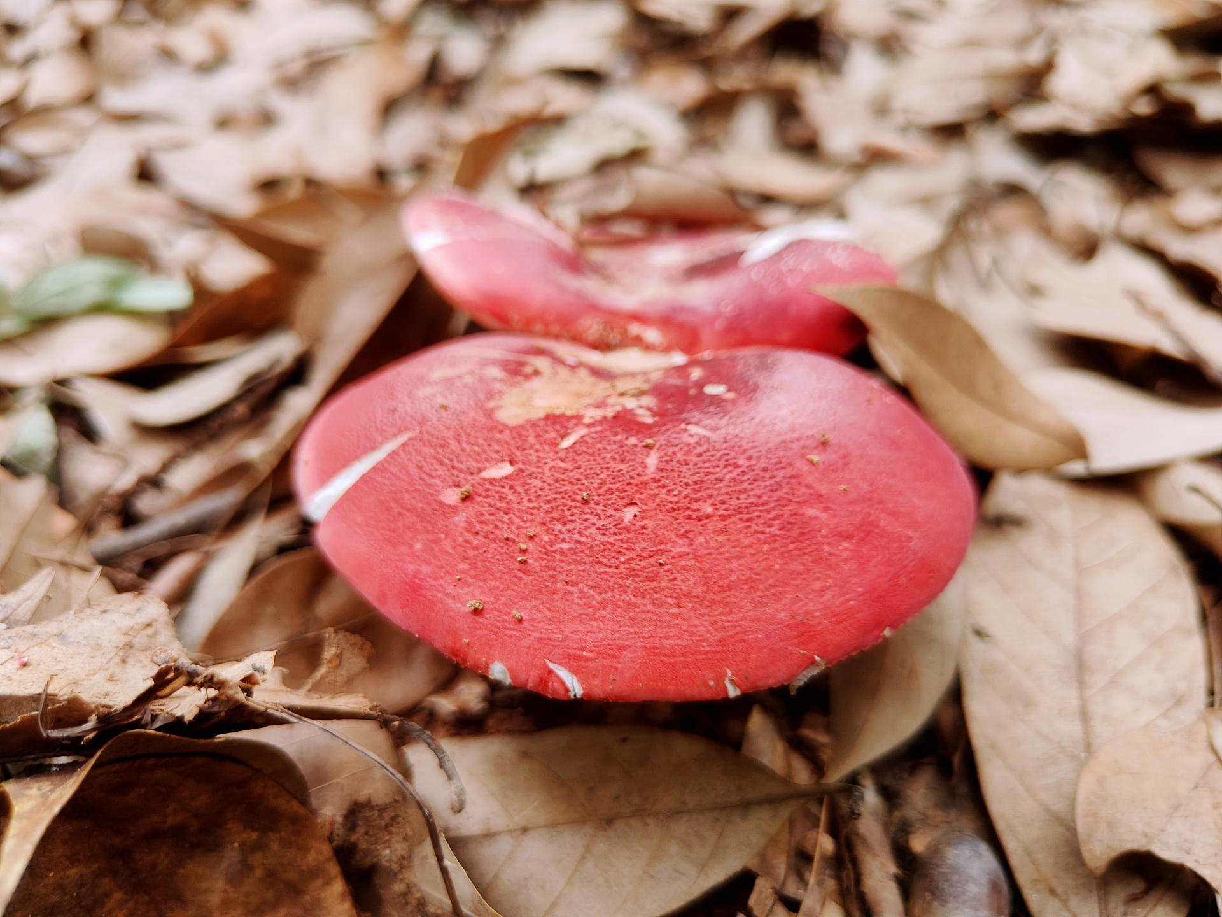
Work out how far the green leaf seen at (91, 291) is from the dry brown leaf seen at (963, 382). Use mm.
~170mm
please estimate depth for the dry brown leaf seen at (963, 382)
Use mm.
~153mm
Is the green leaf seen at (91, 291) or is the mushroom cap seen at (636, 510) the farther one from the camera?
the green leaf
